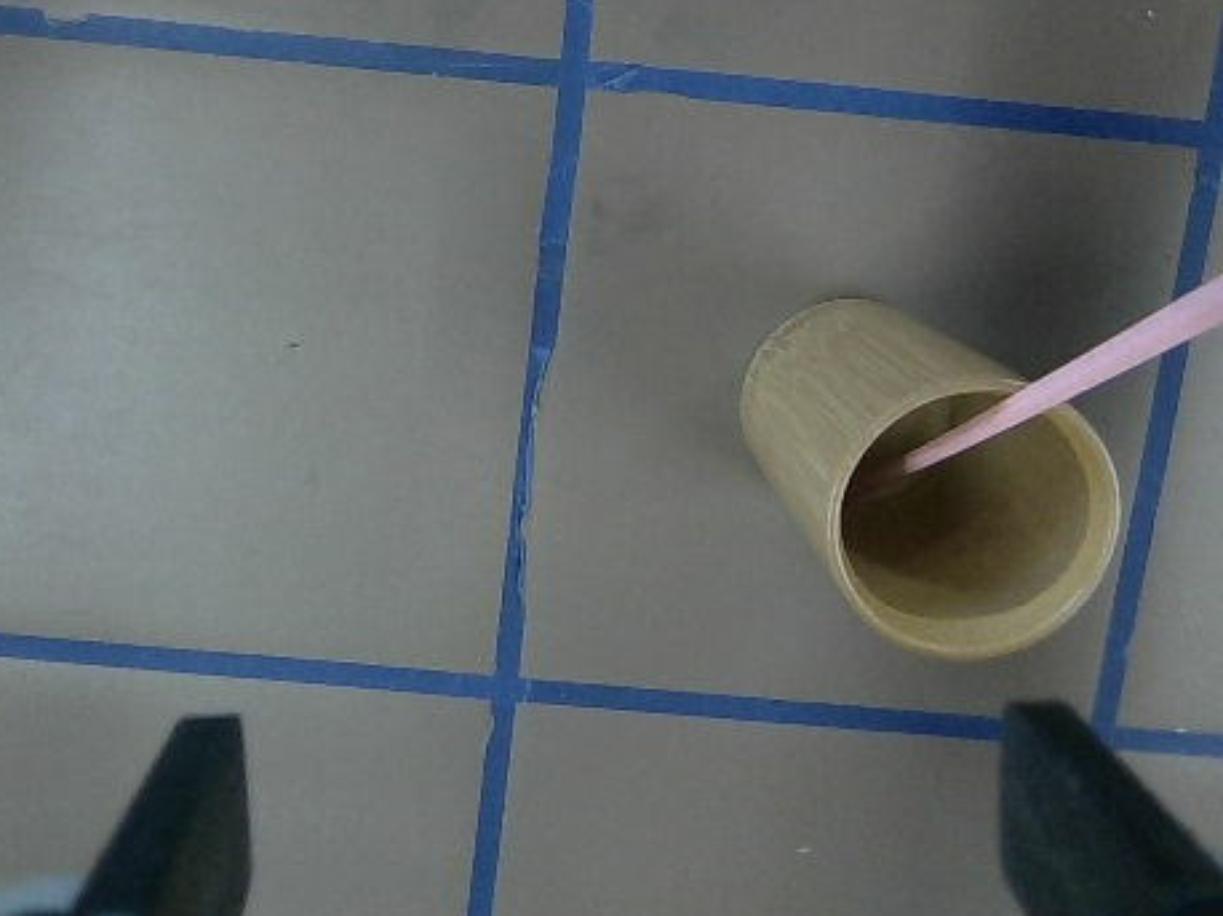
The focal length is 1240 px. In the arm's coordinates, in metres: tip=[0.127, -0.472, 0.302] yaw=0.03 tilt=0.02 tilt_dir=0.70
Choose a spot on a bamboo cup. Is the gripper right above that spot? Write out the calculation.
Bamboo cup: pixel (946, 516)
Going straight down, the gripper lands at: (547, 360)
Error right in the picture: about 0.135 m
Error up in the picture: about -0.052 m
Picture right, in the arm's axes = (cos(yaw), sin(yaw)) = (cos(0.03), sin(0.03)) = (1.000, 0.030)
Picture up, in the arm's axes = (-sin(yaw), cos(yaw)) = (-0.030, 1.000)
Move = error right * picture right + error up * picture up = 0.135 * (1.000, 0.030) + (-0.052) * (-0.030, 1.000) = (0.137, -0.048) m
Target = tip + move = (0.127, -0.472) + (0.137, -0.048) = (0.264, -0.520) m
Length of the move = sqrt(0.137^2 + (-0.048)^2) = 0.145 m
Lined up (within 0.02 m)? 0.145 >= 0.02, so no
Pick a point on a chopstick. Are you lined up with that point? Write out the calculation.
Chopstick: pixel (1106, 364)
Going straight down, the gripper lands at: (547, 360)
Error right in the picture: about 0.129 m
Error up in the picture: about 0.022 m
Picture right, in the arm's axes = (cos(yaw), sin(yaw)) = (cos(0.03), sin(0.03)) = (1.000, 0.030)
Picture up, in the arm's axes = (-sin(yaw), cos(yaw)) = (-0.030, 1.000)
Move = error right * picture right + error up * picture up = 0.129 * (1.000, 0.030) + 0.022 * (-0.030, 1.000) = (0.128, 0.026) m
Target = tip + move = (0.127, -0.472) + (0.128, 0.026) = (0.255, -0.446) m
Length of the move = sqrt(0.128^2 + 0.026^2) = 0.131 m
Lined up (within 0.02 m)? 0.131 >= 0.02, so no
